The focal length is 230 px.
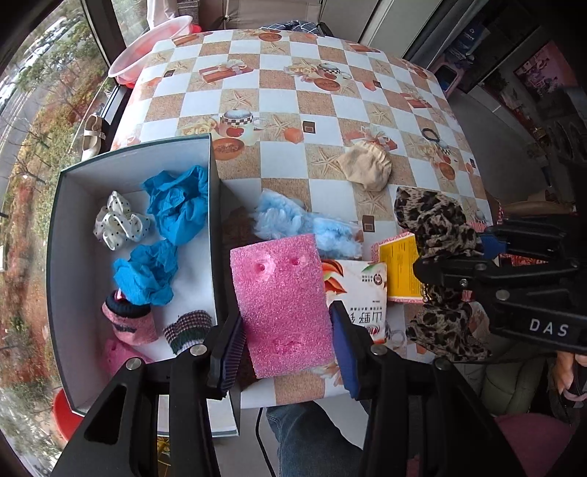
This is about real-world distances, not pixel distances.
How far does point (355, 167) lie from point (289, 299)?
255mm

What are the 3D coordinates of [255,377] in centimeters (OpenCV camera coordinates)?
(-4.0, 15.7, 24.7)

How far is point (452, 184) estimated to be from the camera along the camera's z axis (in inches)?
14.03

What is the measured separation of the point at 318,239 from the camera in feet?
0.803

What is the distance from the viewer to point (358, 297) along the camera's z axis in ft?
0.717

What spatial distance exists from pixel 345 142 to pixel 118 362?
455 millimetres

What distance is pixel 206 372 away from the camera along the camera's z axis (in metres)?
0.071

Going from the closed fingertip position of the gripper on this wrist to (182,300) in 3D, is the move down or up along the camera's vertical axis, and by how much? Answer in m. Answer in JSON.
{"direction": "down", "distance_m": 0.026}

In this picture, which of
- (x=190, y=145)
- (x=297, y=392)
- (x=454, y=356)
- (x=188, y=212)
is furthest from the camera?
(x=297, y=392)

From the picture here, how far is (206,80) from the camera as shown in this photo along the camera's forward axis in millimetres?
306

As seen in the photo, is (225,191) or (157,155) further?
(225,191)

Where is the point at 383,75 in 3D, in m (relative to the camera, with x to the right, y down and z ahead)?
(0.230, -0.421, 0.382)

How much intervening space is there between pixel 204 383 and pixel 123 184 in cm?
28.6

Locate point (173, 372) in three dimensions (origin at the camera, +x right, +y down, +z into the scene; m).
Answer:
(-0.040, 0.042, 0.063)

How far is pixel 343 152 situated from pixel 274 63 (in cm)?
24.7

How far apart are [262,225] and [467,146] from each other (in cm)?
56.9

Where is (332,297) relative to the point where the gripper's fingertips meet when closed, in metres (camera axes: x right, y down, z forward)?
(0.043, 0.011, 0.083)

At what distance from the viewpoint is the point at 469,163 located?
0.383 meters

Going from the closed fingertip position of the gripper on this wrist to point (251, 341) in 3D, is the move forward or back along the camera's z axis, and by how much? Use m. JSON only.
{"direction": "back", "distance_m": 0.026}

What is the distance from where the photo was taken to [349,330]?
0.092 metres

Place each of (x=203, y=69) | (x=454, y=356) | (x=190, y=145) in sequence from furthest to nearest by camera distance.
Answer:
(x=203, y=69) > (x=190, y=145) > (x=454, y=356)

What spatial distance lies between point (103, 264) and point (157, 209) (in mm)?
124

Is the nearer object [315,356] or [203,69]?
[315,356]

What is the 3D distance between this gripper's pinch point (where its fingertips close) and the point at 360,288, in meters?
0.118

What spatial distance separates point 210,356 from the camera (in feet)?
0.246

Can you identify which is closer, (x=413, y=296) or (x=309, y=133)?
(x=413, y=296)

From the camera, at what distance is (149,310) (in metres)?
0.219
